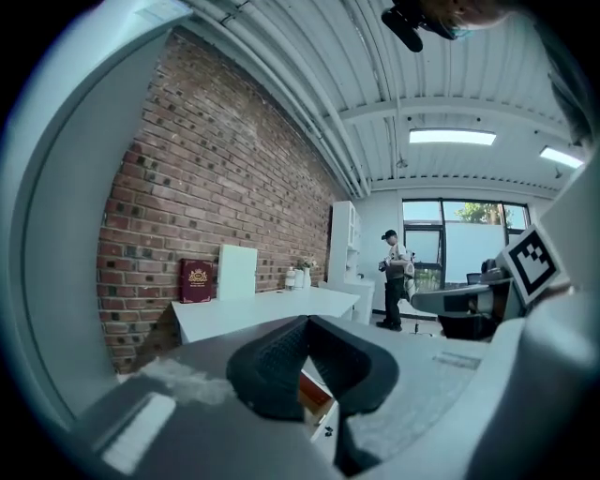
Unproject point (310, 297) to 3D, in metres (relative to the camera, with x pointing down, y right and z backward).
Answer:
(0.408, 0.054, -1.038)

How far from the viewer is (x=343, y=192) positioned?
8.577 ft

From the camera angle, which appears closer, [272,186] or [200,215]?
[200,215]

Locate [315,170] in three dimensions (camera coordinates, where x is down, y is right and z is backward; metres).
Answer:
(-0.951, 0.151, -1.684)

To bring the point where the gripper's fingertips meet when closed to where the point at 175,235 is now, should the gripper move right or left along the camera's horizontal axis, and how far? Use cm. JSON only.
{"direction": "left", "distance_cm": 63.7}

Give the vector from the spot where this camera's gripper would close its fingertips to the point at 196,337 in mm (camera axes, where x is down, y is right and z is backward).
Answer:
(243, -350, -229)

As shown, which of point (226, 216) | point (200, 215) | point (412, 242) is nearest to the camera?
point (200, 215)

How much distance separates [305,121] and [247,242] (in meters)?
1.561

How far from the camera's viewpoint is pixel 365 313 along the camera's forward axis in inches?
62.50

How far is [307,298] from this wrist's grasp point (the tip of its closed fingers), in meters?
0.954

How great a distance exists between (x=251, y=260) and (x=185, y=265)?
0.394 metres

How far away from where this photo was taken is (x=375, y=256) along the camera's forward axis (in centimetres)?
265.6

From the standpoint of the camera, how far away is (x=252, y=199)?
0.947 metres

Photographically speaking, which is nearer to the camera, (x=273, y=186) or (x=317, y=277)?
(x=273, y=186)

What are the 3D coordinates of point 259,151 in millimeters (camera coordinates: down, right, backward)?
(-720, -343, -952)

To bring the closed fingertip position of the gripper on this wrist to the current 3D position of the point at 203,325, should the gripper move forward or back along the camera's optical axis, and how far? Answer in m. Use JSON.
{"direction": "forward", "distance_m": 0.308}

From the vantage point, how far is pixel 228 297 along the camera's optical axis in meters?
0.733

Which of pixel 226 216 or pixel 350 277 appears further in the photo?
pixel 350 277

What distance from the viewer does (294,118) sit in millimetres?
1282

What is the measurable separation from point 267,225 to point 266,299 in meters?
0.549

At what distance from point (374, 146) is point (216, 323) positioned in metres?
2.783

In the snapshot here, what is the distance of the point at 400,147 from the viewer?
172.8cm

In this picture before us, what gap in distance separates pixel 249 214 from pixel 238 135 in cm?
57.2

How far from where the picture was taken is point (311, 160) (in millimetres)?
1597

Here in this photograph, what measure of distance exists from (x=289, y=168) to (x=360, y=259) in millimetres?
2247

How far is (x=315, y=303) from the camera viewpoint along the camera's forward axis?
915 millimetres

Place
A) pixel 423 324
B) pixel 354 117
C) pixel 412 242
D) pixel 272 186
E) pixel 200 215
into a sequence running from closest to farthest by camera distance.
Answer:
pixel 200 215
pixel 272 186
pixel 354 117
pixel 423 324
pixel 412 242
